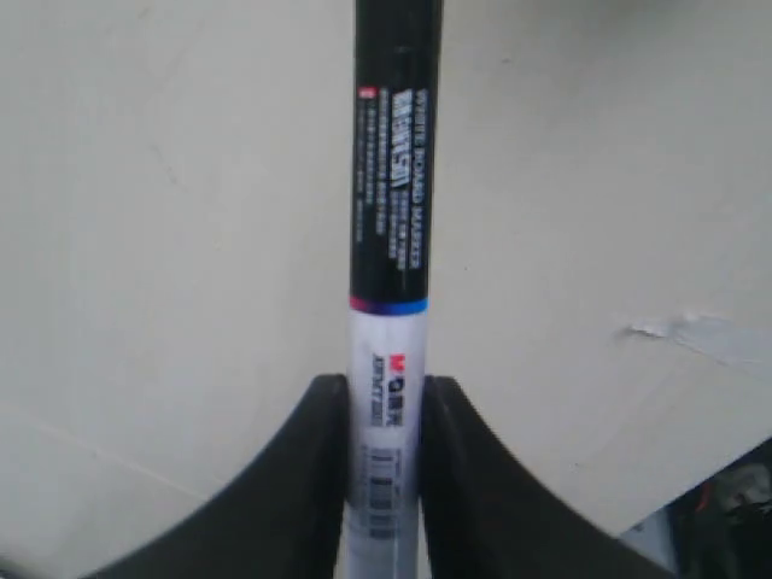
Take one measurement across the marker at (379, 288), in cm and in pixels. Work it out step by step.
True size: about 1.3 cm
Endpoints: (350, 288), (428, 290)
Size in the image = sqrt((428 - 350)^2 + (290 - 288)^2) = 78 px
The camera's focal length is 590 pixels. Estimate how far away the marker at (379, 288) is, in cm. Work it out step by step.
Depth = focal length * true size / size in the image = 590 * 1.3 / 78 = 9.8 cm
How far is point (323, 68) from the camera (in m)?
0.20
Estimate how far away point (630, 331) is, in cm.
23.3
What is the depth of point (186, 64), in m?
0.21
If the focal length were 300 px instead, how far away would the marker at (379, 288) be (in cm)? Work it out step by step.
Depth = focal length * true size / size in the image = 300 * 1.3 / 78 = 5.0 cm
